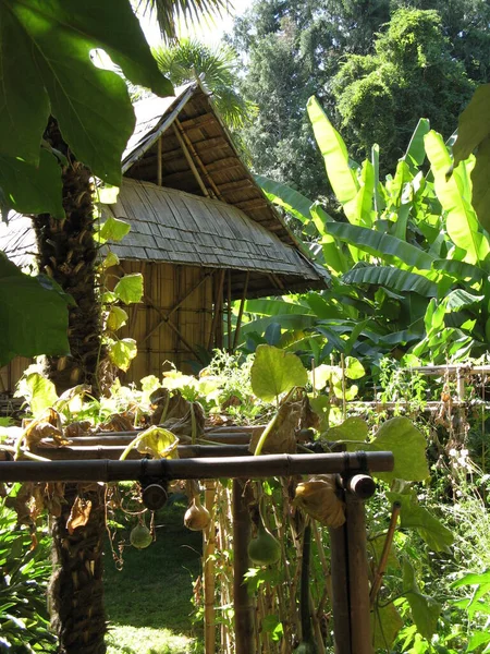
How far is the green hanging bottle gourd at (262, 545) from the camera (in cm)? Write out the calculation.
Opposite edges: (261, 520), (261, 565)
Real size ≈ 7.9 cm
Size in pixels = 565 − 520 = 45 px
Focal length ≈ 740 px
Depth = focal length × real size ÷ size in pixels = 740 × 7.9 ÷ 45 = 129.9 cm
